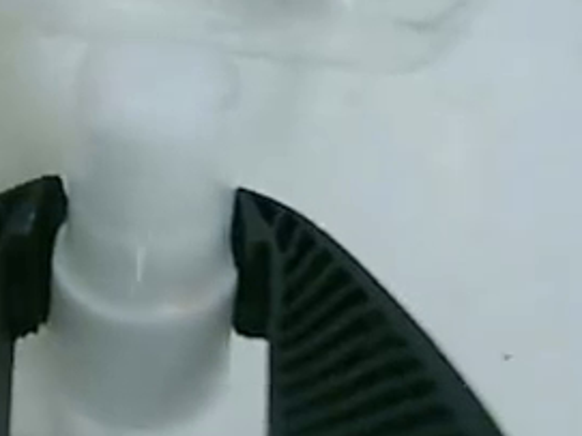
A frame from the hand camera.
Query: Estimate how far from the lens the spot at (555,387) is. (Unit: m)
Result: ~0.177 m
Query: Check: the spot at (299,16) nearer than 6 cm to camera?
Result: nope
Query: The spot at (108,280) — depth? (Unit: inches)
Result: ~4.9 in
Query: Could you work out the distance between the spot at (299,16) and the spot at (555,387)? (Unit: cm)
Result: ~7.8 cm
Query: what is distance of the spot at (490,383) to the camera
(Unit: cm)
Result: ~17.3 cm
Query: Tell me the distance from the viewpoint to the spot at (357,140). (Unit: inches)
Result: ~6.2 in
